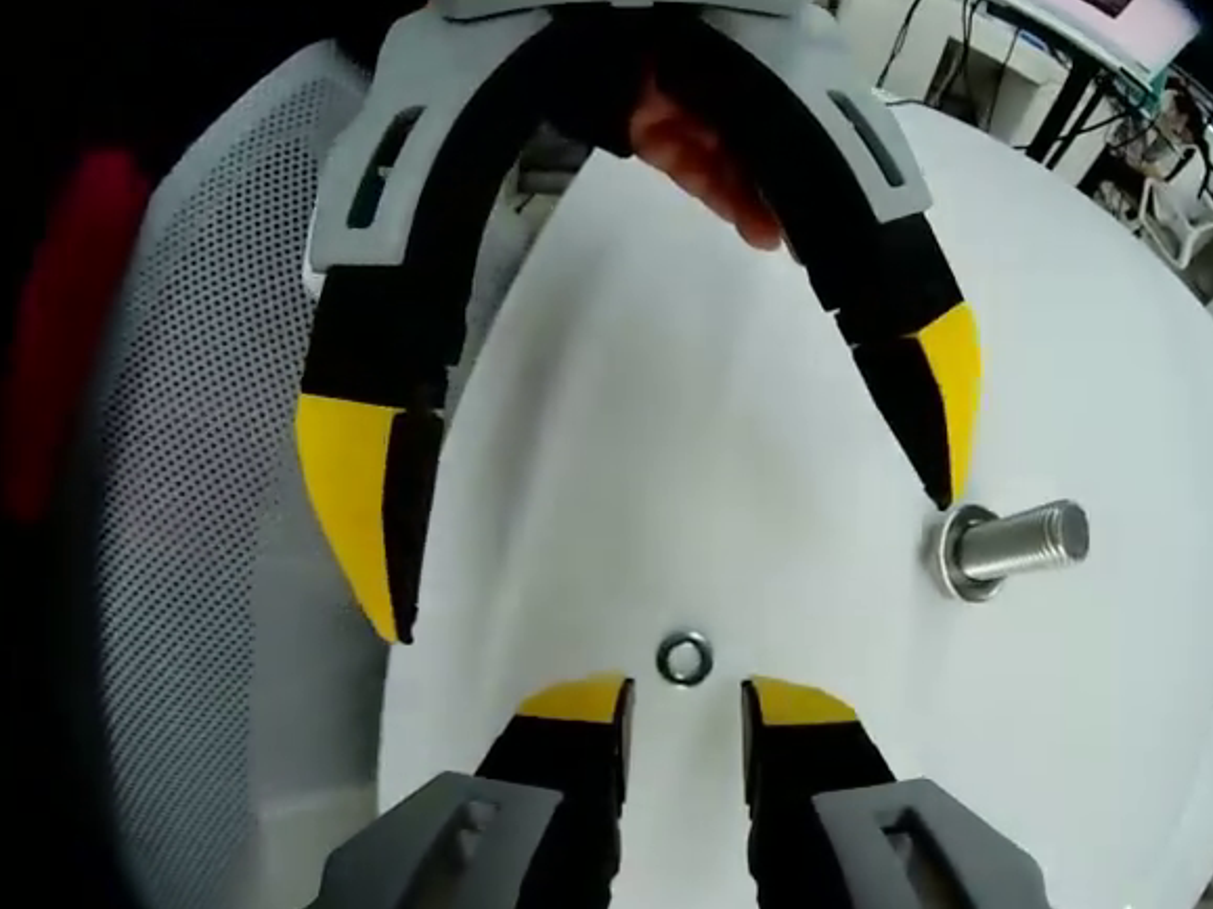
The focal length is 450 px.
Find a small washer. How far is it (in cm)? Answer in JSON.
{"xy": [684, 656], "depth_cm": 14.3}
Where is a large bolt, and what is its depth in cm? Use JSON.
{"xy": [981, 549], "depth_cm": 11.7}
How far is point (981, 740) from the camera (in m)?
0.128
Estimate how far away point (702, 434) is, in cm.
16.2
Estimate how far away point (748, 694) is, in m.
0.097
